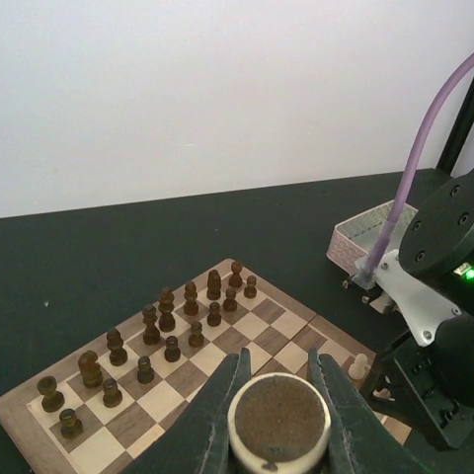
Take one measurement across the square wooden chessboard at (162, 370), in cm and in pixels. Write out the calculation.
Real span ≈ 29.9 cm
Edges: (11, 437), (305, 308)
Apparent span = √((305 - 11)² + (437 - 308)²) = 321 px
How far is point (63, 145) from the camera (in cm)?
56.1
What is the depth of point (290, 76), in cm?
65.3
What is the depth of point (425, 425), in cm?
23.4
